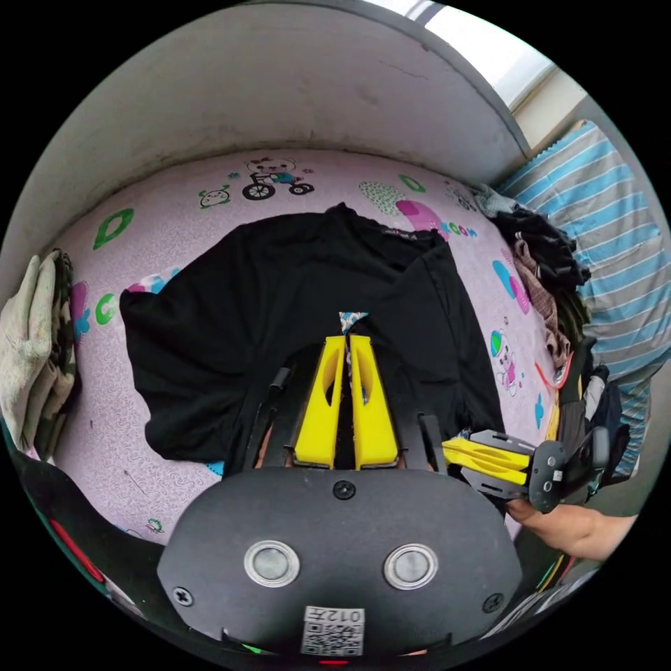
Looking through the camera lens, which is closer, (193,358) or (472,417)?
(193,358)

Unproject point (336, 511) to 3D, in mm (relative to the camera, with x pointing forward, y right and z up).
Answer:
(40, 0, -45)

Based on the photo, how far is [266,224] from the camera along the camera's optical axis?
233 millimetres

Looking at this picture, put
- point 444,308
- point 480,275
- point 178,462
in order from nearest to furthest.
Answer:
point 178,462
point 444,308
point 480,275

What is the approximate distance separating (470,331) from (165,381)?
0.433m

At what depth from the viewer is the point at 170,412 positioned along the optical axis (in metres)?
0.142

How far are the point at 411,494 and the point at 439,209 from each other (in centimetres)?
62.6

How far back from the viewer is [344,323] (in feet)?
0.768

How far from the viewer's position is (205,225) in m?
0.219

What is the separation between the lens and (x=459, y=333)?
28.4cm

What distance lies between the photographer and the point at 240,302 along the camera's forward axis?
198 millimetres

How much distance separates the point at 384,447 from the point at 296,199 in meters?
0.365

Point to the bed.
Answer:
[175, 203]

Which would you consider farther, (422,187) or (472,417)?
(422,187)

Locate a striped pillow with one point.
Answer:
(600, 210)

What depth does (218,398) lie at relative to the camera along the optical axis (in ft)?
0.538

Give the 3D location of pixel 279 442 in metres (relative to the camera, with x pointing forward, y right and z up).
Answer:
(0.064, -0.021, -0.037)

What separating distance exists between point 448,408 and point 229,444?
271mm

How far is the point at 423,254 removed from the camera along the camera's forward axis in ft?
1.033
